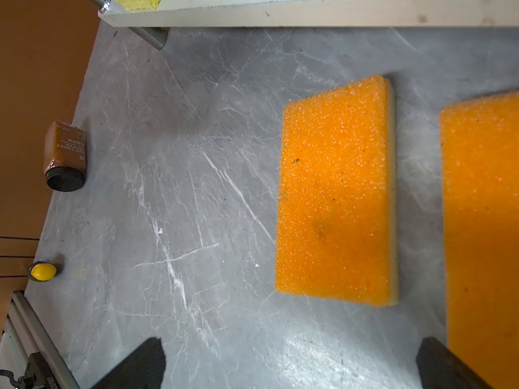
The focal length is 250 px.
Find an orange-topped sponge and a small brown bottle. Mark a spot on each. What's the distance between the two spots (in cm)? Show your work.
Orange-topped sponge: pixel (336, 244), depth ≈ 13.6 cm
Small brown bottle: pixel (64, 155), depth ≈ 39.0 cm
Offset in the image plane ≈ 39.1 cm
Depth offset = 39.0 − 13.6 = 25.4 cm
Distance = √(offset in the image plane² + depth offset²) = √(39.1² + 25.4²) = 46.6 cm
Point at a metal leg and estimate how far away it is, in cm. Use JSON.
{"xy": [154, 35], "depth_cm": 32.2}
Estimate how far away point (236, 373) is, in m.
0.18
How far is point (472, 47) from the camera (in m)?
0.14
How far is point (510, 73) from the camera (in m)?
0.12
